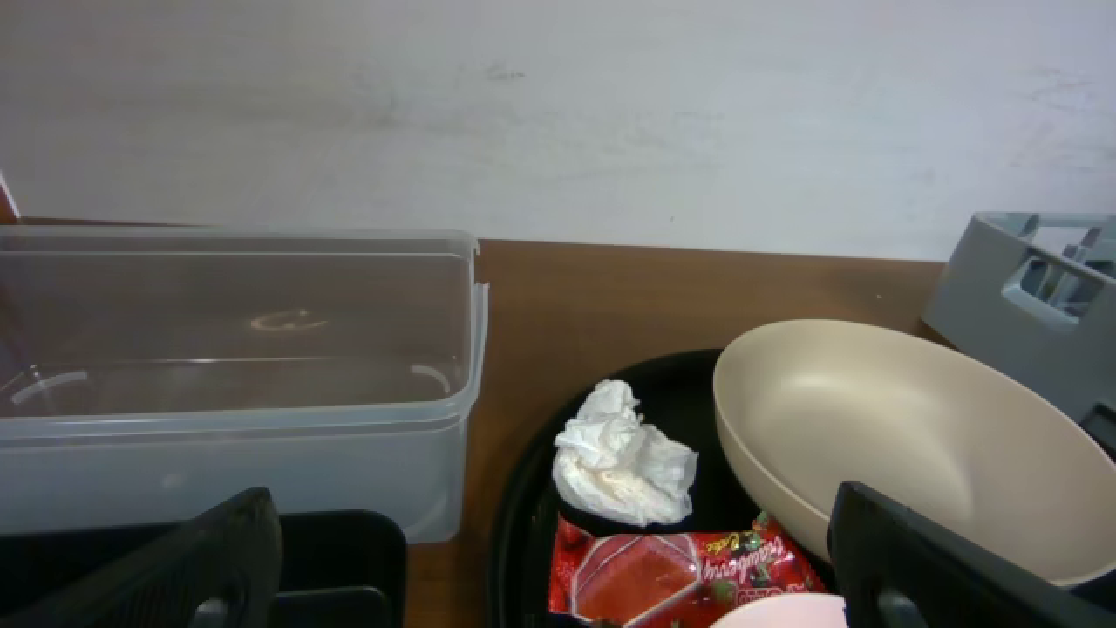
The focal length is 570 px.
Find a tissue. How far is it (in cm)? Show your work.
Position in the image: (625, 470)
Edge pixels: (572, 418), (675, 522)
Span in the image = sqrt((675 - 572)^2 + (522 - 418)^2) = 146 px
True span ≈ 7.5 cm
Depth = focal length * true span / span in the image = 570 * 7.5 / 146 = 29.3 cm
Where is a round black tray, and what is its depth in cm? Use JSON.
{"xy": [672, 381], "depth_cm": 41.0}
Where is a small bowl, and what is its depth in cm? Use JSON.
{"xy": [855, 403], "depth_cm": 39.3}
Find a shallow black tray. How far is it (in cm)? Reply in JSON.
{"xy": [342, 581], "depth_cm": 25.7}
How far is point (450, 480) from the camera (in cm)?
25.7
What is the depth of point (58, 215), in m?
0.607
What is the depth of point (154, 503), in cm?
23.3
